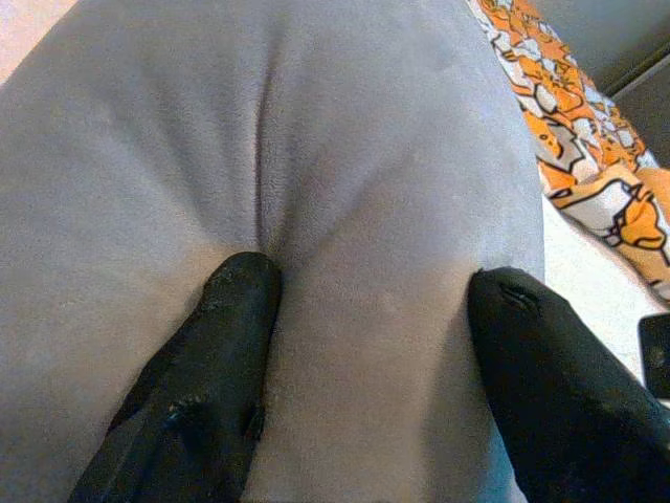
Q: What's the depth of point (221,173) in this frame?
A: The depth is 10.8 cm.
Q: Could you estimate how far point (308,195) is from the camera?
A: The depth is 10.8 cm.
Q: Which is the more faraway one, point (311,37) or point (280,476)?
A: Farther: point (311,37)
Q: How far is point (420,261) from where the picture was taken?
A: Point (420,261) sits about 9.4 cm away.
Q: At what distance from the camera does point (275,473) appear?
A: It's 8.2 cm away.
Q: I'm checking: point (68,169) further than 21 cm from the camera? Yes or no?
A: No.
